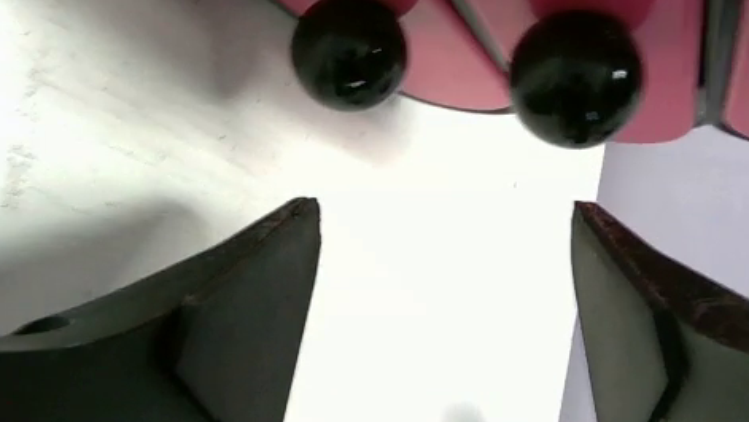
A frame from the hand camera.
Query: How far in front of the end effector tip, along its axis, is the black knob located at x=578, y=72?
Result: 9 mm
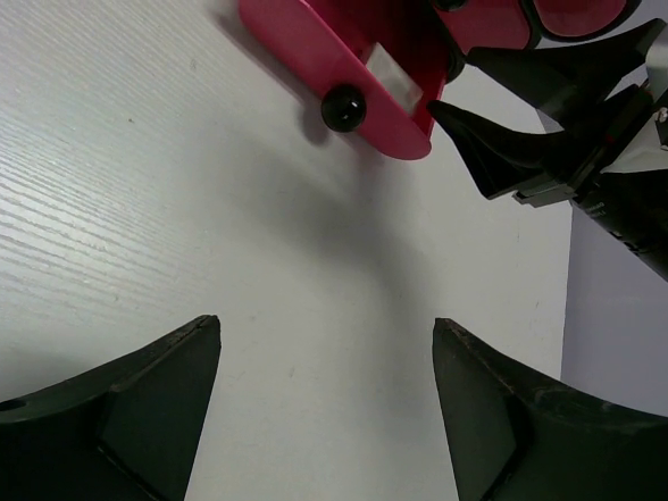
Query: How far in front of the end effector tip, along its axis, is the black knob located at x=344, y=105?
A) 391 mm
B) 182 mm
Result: B) 182 mm
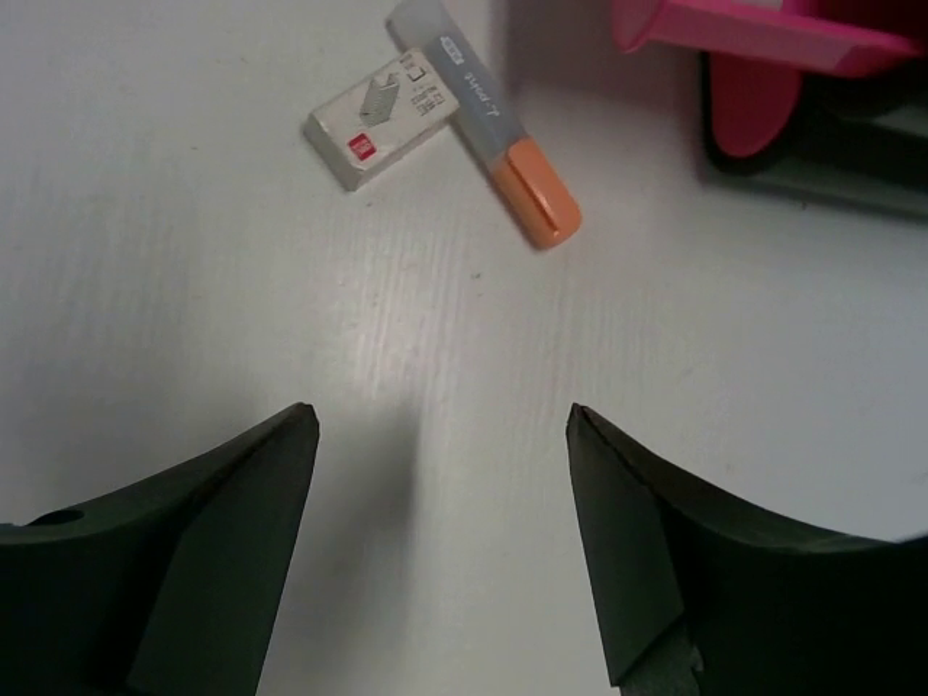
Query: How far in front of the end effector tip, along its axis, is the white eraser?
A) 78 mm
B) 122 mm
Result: B) 122 mm
